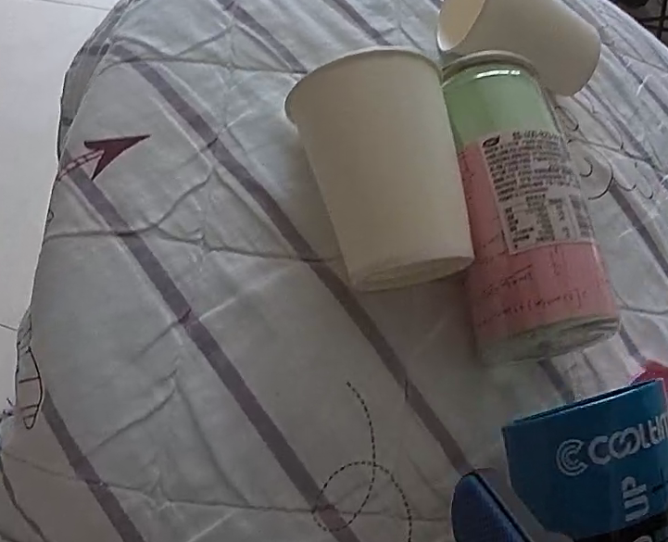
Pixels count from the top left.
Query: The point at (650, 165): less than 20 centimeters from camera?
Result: No.
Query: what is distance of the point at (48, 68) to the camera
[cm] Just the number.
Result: 108.8
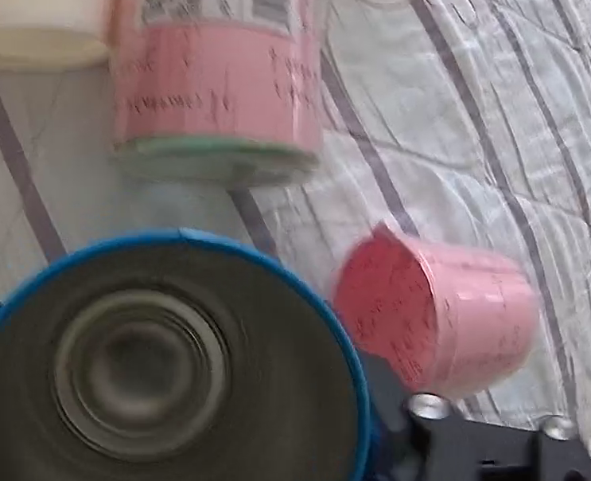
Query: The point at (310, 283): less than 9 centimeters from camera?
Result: No.
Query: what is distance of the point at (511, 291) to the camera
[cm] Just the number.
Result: 16.4
